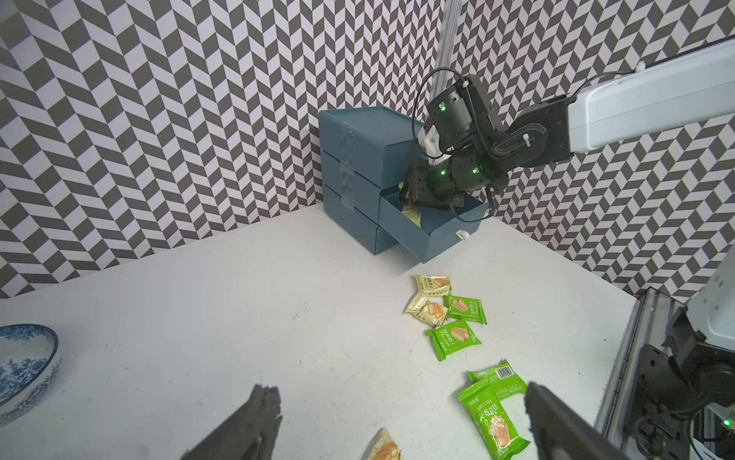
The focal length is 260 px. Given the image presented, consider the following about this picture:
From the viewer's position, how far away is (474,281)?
1.789ft

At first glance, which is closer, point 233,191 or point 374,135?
point 374,135

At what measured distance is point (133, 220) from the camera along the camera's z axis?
1.502 feet

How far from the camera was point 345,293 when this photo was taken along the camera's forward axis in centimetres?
48.1

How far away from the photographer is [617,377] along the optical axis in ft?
1.364

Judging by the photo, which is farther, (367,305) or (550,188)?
(550,188)

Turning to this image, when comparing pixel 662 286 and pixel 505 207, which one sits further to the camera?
pixel 505 207

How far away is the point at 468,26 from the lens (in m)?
0.721

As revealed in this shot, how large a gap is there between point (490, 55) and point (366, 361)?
786mm

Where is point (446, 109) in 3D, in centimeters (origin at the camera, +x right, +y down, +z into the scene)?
(7.9, -15.8, 32.8)

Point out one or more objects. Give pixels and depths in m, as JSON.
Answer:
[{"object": "open drawer", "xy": [433, 234], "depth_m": 0.446}]

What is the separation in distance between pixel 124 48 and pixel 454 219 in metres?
0.551

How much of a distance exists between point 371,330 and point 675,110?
1.408 feet

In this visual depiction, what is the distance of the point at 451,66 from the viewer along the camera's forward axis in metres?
0.796

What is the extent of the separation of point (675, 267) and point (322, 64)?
880mm

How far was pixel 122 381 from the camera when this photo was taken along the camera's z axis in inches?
12.99

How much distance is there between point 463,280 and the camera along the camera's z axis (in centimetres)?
54.3

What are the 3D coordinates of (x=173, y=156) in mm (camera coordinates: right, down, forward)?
(-376, -141, 454)
